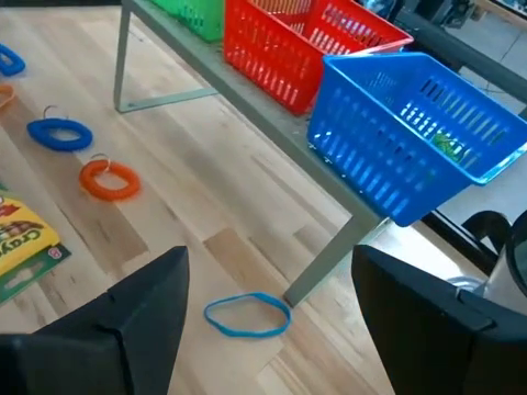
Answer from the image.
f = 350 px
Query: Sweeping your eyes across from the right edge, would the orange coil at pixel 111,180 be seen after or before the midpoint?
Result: after
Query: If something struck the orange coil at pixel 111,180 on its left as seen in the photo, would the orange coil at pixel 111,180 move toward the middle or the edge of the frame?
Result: the middle
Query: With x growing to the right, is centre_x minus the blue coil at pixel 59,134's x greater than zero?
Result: yes
